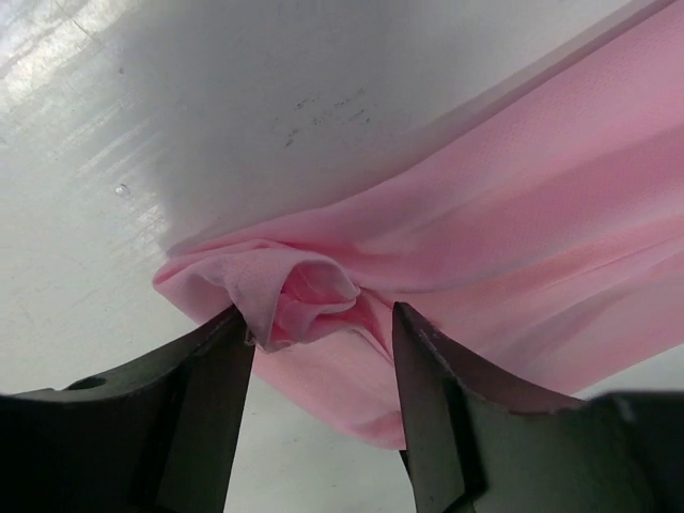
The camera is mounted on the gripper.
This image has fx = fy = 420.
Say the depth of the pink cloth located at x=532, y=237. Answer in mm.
It's roughly 156 mm from the lens.
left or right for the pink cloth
Pretty sure it's right.
